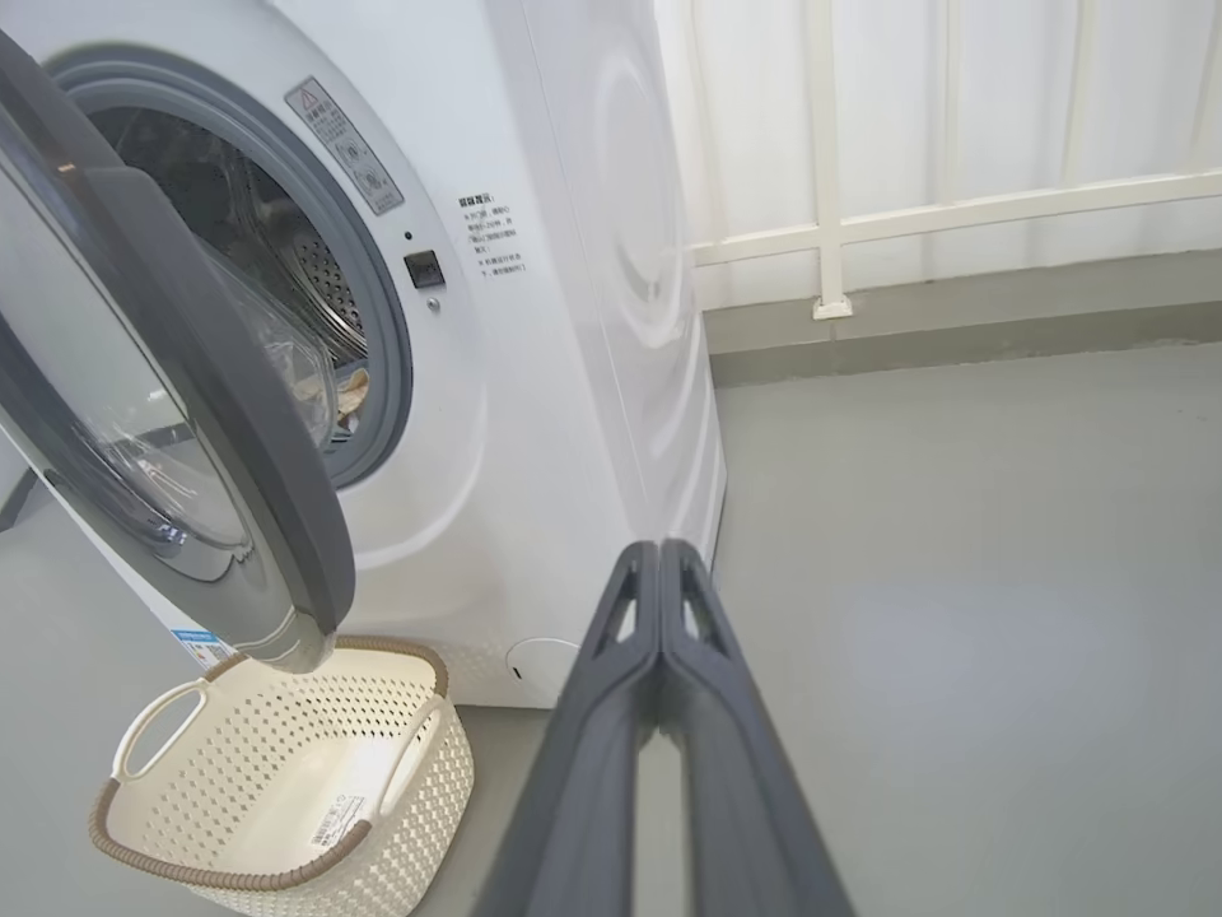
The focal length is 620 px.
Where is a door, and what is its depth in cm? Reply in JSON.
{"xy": [205, 382], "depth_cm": 24.7}
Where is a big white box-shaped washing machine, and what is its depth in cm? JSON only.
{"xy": [536, 447], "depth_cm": 42.5}
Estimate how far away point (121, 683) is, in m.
0.800
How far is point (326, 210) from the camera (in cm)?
37.8
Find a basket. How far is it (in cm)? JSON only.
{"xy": [205, 871], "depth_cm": 40.0}
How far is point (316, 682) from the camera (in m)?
0.611
